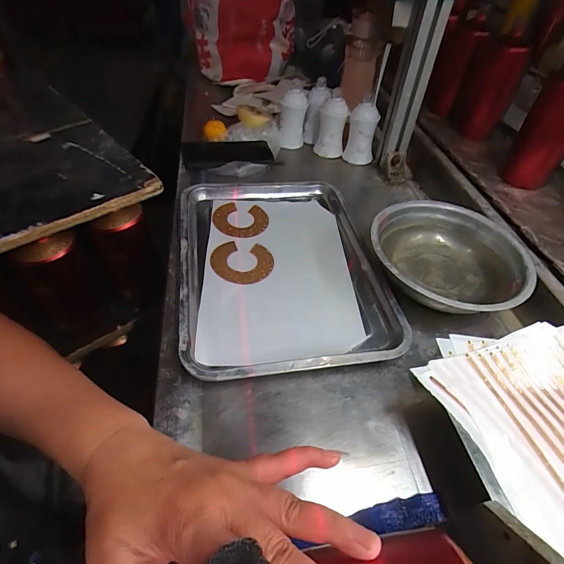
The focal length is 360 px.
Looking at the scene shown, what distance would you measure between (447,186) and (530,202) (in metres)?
0.133

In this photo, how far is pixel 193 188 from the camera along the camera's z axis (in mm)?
575

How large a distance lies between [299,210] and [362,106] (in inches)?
9.70

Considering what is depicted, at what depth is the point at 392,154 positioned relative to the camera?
676mm

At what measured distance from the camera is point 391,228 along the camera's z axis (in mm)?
523

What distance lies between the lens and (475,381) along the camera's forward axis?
1.073ft

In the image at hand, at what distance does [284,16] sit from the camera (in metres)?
0.885

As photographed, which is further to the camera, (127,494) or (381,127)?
(381,127)

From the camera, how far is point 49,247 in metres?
0.444

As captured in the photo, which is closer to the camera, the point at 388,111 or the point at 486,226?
the point at 486,226

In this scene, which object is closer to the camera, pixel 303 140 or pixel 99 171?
pixel 99 171

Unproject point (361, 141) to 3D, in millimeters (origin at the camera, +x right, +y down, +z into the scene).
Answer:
(153, -270, 689)

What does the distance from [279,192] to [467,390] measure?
1.333 feet

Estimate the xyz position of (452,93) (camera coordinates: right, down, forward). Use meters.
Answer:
(0.375, -0.415, 0.786)

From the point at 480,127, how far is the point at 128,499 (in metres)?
0.847

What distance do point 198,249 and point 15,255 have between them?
216mm

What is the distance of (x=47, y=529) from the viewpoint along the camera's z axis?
27.1cm

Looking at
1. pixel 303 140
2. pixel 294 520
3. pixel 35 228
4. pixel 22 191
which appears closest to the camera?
pixel 294 520

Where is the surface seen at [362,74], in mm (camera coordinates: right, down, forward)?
(158, -403, 695)

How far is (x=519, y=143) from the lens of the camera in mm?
594

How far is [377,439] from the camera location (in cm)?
33.9

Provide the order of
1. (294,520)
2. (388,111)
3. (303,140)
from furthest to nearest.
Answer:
(303,140) > (388,111) > (294,520)

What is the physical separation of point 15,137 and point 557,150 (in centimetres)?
86.1
